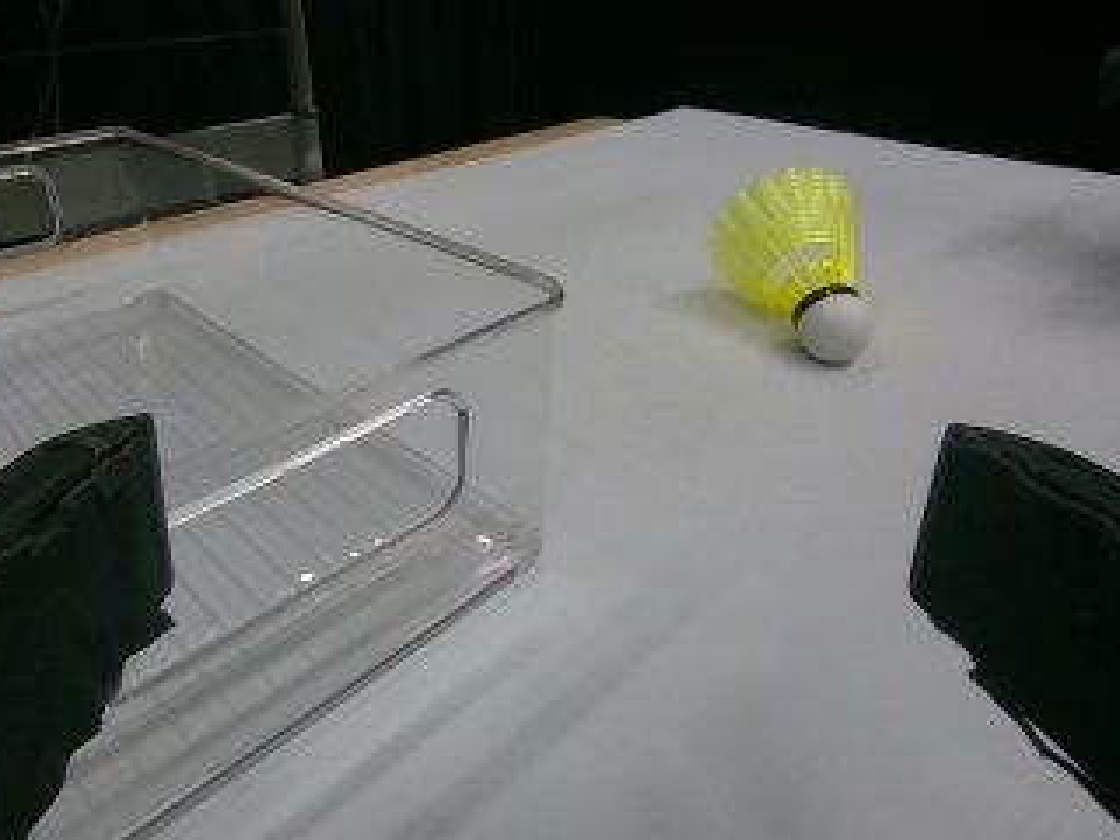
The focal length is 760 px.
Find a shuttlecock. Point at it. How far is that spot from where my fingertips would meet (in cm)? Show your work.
Where the fingertips would meet: at (533, 471), depth ≈ 11.4 cm
Shuttlecock: at (782, 246), depth ≈ 31.3 cm
Ahead = object depth - fingertip depth = 31.3 - 11.4 = 19.9 cm
Right of the fingertips ≈ 12.0 cm
Down from the fingertips ≈ -8.0 cm
Distance = sqrt(ahead^2 + right^2 + down^2) = sqrt(19.9^2 + 12.0^2 + (-8.0)^2) = 24.6 cm
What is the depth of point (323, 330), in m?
0.27
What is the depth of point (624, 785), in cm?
15.7
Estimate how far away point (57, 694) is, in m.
0.07
